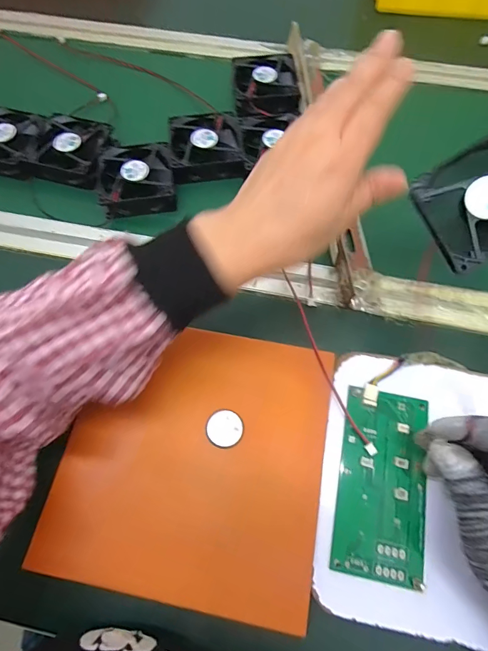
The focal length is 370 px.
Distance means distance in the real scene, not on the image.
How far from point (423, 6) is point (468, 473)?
2.070 feet

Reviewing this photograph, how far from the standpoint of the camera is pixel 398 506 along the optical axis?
27.7 centimetres

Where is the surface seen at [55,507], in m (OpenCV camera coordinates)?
(-0.139, 0.135, 0.274)

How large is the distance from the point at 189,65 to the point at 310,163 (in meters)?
0.41

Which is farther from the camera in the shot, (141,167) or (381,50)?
(141,167)

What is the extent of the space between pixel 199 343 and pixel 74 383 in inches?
4.49

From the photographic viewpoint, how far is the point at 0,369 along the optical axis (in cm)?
20.5

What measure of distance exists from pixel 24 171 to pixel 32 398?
331 mm

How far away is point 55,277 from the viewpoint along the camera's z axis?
231 mm

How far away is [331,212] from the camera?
0.23 meters

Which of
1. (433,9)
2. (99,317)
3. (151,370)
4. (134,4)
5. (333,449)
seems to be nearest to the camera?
(99,317)

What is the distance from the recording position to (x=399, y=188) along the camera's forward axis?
23.8 cm

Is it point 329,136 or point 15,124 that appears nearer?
point 329,136

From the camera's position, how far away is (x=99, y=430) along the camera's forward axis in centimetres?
28.8

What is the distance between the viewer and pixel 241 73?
464 mm

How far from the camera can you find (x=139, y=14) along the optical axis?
25.55 inches

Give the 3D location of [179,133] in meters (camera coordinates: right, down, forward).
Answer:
(-0.073, -0.220, 0.424)

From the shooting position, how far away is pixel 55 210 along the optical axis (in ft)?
1.91

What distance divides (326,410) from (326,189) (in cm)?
17.3

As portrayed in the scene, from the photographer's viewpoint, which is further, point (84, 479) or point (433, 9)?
point (433, 9)

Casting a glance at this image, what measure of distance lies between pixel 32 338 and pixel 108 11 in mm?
727

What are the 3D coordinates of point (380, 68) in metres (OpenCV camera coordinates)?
(0.085, -0.160, 0.230)

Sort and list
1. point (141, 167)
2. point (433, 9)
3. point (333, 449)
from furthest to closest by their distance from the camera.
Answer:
point (433, 9) → point (141, 167) → point (333, 449)
